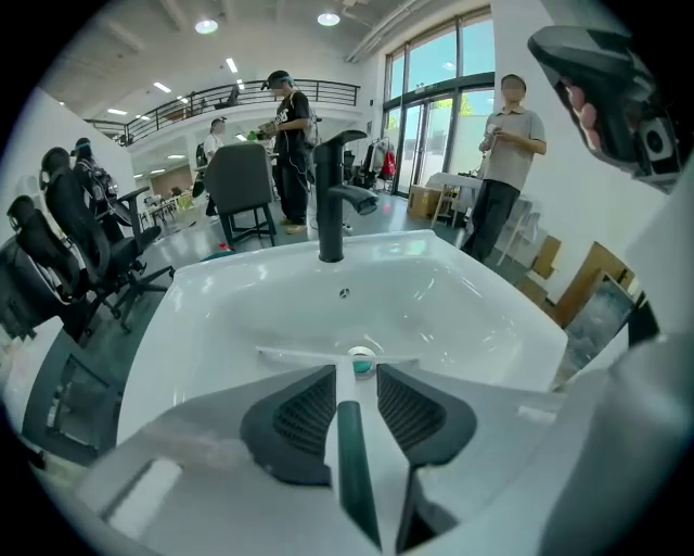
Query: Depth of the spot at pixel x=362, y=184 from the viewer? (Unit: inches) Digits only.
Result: 169.3
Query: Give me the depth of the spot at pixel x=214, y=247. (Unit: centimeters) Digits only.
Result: 132.3
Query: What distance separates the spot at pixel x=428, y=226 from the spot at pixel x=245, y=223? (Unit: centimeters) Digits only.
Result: 237.0
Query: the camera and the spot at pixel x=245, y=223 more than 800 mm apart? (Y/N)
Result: Y
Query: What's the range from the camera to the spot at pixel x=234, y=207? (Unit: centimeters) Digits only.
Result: 85.0
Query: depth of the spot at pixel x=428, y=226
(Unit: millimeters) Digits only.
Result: 1985
